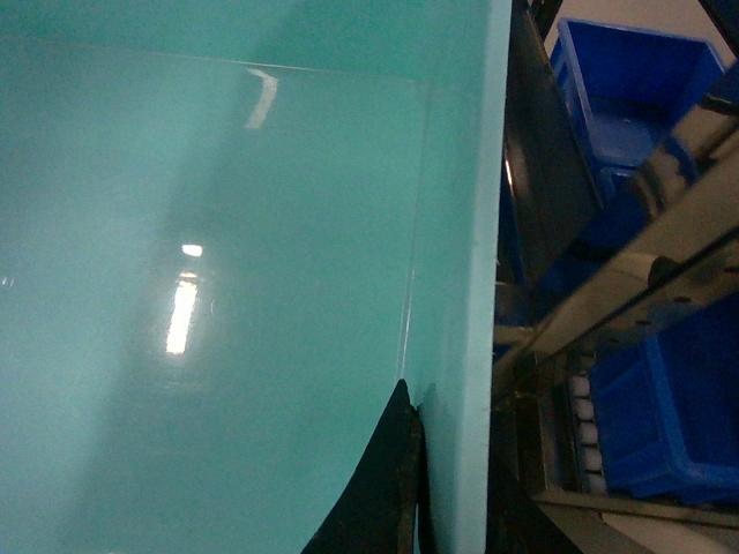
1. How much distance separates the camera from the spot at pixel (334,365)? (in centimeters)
16.0 cm
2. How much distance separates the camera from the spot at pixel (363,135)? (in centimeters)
18.4 cm
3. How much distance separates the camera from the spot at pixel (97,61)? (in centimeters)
19.0 cm
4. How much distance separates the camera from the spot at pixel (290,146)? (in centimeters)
18.6 cm
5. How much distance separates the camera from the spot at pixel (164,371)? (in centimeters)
15.9 cm
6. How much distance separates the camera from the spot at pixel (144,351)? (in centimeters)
16.0 cm
